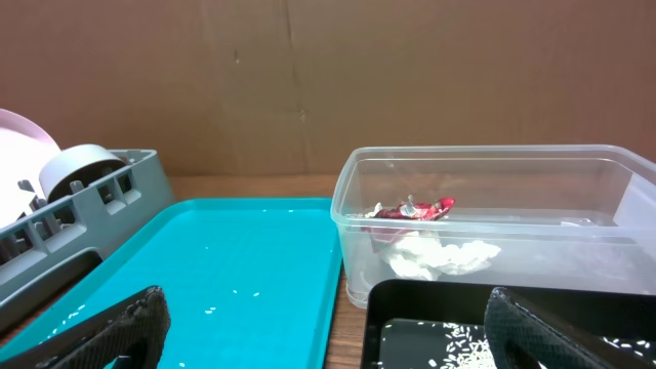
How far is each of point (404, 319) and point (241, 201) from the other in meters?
0.33

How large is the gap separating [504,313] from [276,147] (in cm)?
59.1

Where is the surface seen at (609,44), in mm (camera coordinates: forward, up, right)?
(479, 202, 414)

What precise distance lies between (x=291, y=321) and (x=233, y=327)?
57mm

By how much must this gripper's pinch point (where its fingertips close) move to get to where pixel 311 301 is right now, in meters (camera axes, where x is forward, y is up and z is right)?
(0.252, -0.089, -0.014)

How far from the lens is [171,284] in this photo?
0.39m

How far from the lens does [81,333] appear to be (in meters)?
0.07

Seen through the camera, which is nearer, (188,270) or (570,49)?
(188,270)

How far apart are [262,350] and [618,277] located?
1.046ft

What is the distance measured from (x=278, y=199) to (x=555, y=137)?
0.47m

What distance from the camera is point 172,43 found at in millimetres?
592

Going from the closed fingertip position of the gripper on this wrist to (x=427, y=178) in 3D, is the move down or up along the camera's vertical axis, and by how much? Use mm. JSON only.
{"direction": "up", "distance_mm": 41}

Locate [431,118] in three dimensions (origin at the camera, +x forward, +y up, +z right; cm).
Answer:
(57.3, 11.2, 18.3)

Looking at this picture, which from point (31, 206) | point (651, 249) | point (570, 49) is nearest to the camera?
point (651, 249)

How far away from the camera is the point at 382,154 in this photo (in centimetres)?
44.2

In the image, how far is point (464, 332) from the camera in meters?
0.30

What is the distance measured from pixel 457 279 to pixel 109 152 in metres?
0.56

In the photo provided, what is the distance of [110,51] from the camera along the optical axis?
24.53 inches

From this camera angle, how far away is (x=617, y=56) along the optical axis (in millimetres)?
484

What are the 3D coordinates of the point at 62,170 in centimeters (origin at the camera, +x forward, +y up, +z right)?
(46.6, 1.8, -37.3)

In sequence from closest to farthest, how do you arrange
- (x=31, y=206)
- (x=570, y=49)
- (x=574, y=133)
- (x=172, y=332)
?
(x=172, y=332)
(x=31, y=206)
(x=570, y=49)
(x=574, y=133)

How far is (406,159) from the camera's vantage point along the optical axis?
0.44m

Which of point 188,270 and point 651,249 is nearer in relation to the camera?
point 651,249

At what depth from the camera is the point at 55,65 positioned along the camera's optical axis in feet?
2.16

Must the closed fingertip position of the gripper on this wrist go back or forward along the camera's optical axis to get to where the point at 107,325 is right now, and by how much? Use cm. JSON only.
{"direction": "back", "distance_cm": 2.5}

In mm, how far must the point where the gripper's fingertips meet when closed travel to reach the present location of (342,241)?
218

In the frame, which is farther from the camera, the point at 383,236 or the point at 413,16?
the point at 413,16
